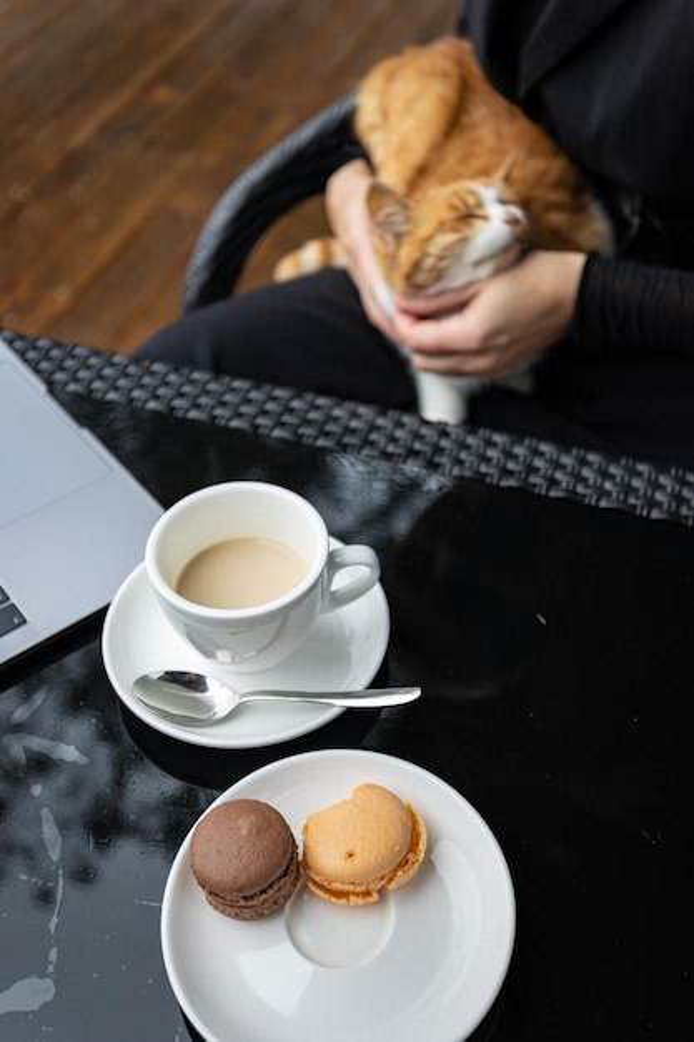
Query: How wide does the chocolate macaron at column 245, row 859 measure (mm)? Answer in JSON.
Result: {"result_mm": 43}
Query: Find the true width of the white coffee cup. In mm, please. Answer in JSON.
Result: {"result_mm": 87}
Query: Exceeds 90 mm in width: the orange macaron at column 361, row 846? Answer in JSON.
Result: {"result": false}
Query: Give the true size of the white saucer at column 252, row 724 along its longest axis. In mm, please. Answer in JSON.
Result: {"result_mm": 127}
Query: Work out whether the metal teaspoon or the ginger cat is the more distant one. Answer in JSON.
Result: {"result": "ginger cat"}
